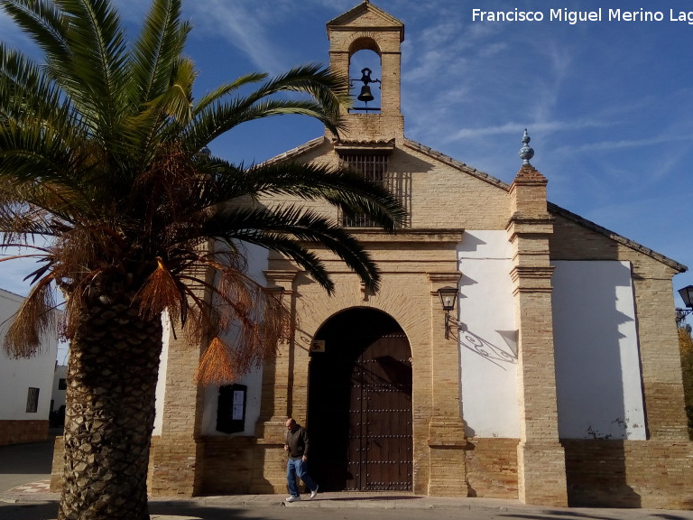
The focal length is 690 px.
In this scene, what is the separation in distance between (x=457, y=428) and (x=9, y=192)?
7.61m

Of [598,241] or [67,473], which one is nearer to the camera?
[67,473]

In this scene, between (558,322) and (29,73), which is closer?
(29,73)

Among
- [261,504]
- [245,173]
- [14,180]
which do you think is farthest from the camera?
[261,504]

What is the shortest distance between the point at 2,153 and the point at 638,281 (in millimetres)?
10087

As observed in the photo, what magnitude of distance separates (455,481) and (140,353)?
607 centimetres

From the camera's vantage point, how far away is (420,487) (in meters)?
11.1

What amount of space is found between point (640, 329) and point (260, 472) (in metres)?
6.80

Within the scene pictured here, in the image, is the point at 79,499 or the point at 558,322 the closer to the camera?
the point at 79,499

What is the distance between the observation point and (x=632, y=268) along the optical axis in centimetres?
1190

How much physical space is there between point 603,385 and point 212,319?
6.67 m

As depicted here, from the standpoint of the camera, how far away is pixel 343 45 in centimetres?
1287

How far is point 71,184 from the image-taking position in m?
6.50

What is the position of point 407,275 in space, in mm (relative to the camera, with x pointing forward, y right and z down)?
(12023, 1064, 275)

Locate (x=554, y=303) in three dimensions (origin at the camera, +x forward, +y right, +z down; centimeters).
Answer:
(1186, 360, 76)

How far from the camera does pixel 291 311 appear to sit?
39.2 feet

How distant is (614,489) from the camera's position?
1099 centimetres

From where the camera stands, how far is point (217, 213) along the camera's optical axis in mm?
7602

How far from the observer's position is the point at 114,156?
6841 mm

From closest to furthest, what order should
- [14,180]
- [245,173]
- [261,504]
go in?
1. [14,180]
2. [245,173]
3. [261,504]

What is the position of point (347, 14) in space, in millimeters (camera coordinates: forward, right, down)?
(13008, 30, -4601)

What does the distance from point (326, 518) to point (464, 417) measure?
124 inches

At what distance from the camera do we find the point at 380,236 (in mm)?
12197
